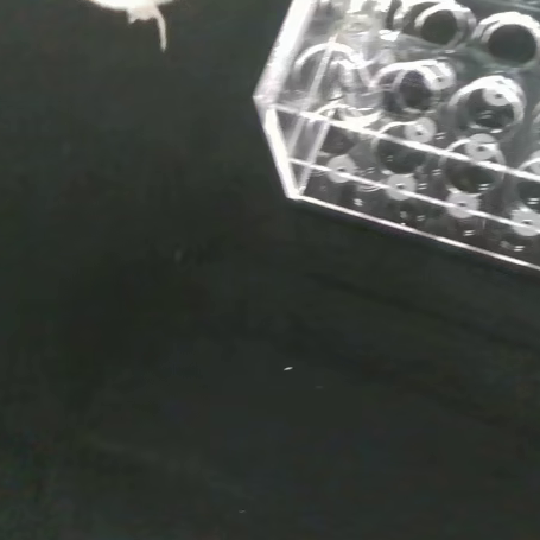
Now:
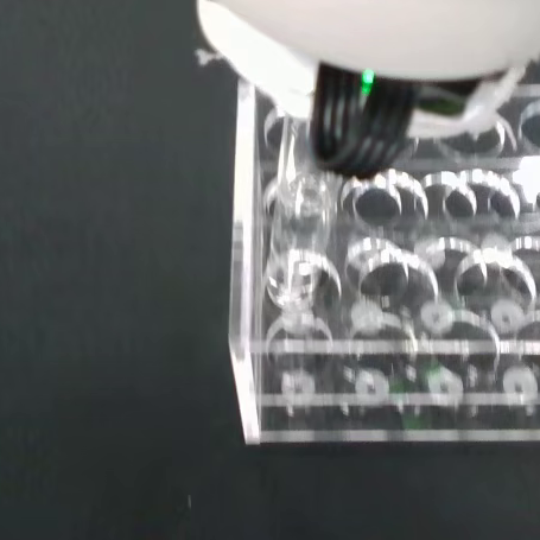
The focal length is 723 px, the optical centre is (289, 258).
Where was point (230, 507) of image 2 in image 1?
[227, 269]
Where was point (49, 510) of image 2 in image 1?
[96, 237]
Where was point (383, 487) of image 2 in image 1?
[350, 286]
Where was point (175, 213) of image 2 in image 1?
[251, 20]
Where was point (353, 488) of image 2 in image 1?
[325, 280]
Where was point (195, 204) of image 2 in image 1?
[270, 16]
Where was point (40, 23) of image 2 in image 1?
out of view
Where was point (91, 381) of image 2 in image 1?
[149, 149]
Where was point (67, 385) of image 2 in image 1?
[130, 148]
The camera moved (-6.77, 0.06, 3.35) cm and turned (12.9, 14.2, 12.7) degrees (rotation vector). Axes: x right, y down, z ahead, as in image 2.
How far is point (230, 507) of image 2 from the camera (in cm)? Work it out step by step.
Match in image 1: (227, 269)
Lens distortion: small
Corrected for the turn = (227, 269) rotated by (-12.9, -14.2, -12.7) degrees = (58, 476)
Disparity in x = 58 - 230 = -172 px
Pixels from centre = 58 - 289 = -231 px
Depth = (focal length * move right - pixels from centre * move ahead) / disparity = (723 * (-6.77) - (-231) * 3.35) / (-172) = (-4894.71 - (-773.85)) / (-172) = -4120.86 / (-172) = 24.0 cm
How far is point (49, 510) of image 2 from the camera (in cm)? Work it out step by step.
Match in image 1: (96, 237)
Lens distortion: small
Corrected for the turn = (96, 237) rotated by (-12.9, -14.2, -12.7) degrees = (-102, 479)
Disparity in x = -102 - 49 = -151 px
Pixels from centre = -102 - 289 = -391 px
Depth = (focal length * move right - pixels from centre * move ahead) / disparity = (723 * (-6.77) - (-391) * 3.35) / (-151) = (-4894.71 - (-1309.85)) / (-151) = -3584.86 / (-151) = 23.7 cm
